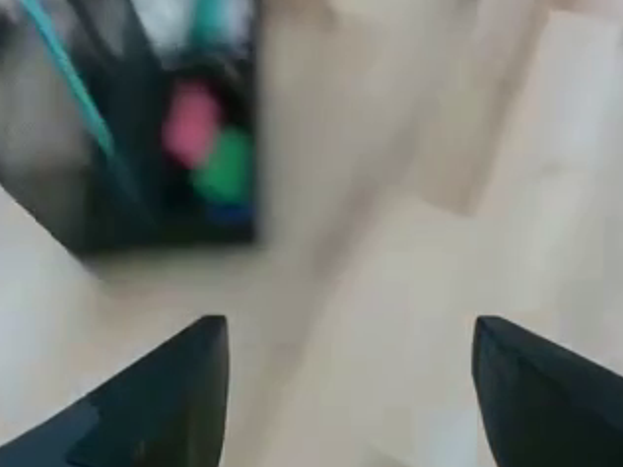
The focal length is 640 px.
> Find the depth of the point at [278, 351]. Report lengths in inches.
12.5 in
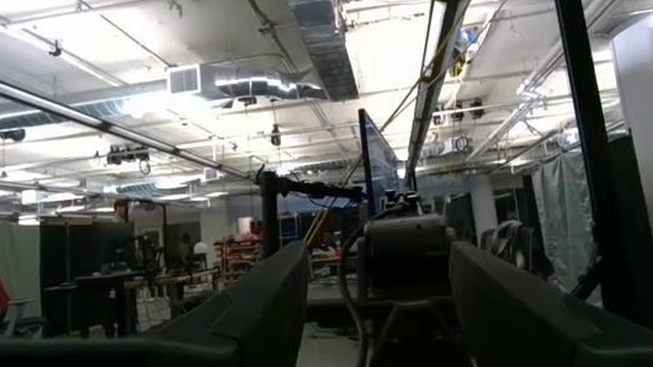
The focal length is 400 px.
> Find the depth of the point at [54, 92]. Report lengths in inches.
154.2 in
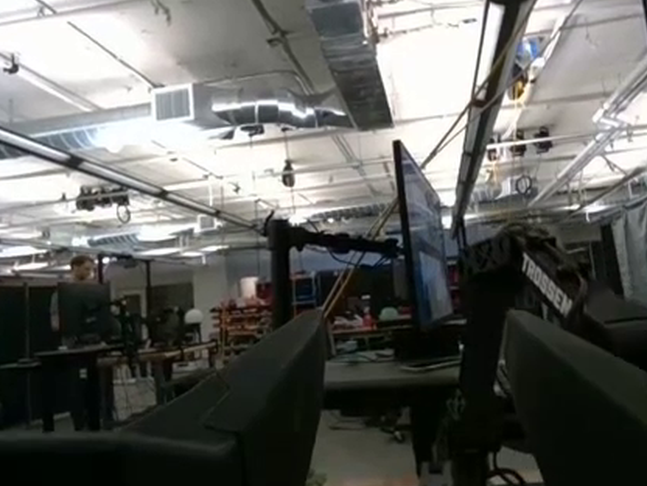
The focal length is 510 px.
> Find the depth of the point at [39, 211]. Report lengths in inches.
216.4 in
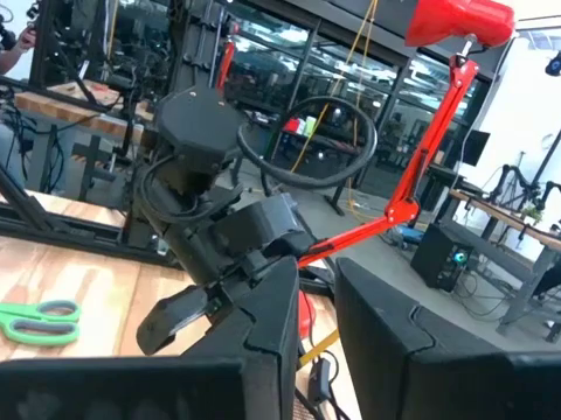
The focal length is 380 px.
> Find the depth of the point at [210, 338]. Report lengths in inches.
2.4 in
